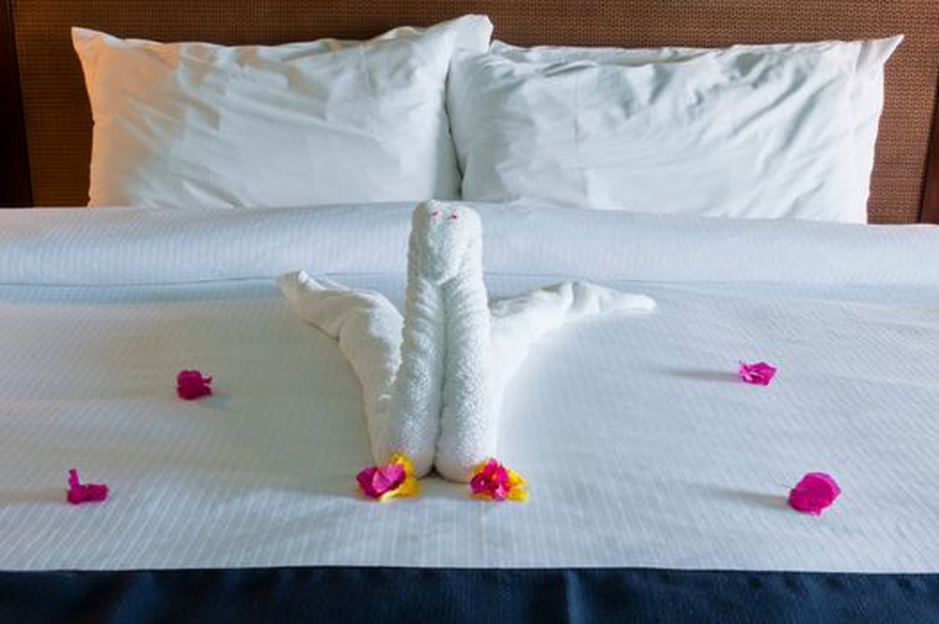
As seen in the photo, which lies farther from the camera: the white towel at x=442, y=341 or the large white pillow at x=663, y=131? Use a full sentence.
In terms of distance to the camera, between the white towel at x=442, y=341 and the large white pillow at x=663, y=131 the larger belongs to the large white pillow.
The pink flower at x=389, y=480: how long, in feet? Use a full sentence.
From one end to the other, the pink flower at x=389, y=480 is roughly 0.2 ft.
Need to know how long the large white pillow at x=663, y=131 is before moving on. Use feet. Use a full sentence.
The actual length of the large white pillow at x=663, y=131 is close to 2.3 ft.
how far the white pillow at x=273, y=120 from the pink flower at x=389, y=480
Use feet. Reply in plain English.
Straight-line distance, the white pillow at x=273, y=120 to the pink flower at x=389, y=480: 4.1 ft.
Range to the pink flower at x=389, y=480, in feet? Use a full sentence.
Seen from the camera, the pink flower at x=389, y=480 lies at a depth of 5.6 ft.
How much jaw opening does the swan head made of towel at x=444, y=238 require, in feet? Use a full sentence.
The real-world width of the swan head made of towel at x=444, y=238 is close to 0.3 ft.
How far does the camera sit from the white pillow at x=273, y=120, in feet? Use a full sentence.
The camera sees the white pillow at x=273, y=120 at a depth of 9.2 ft.
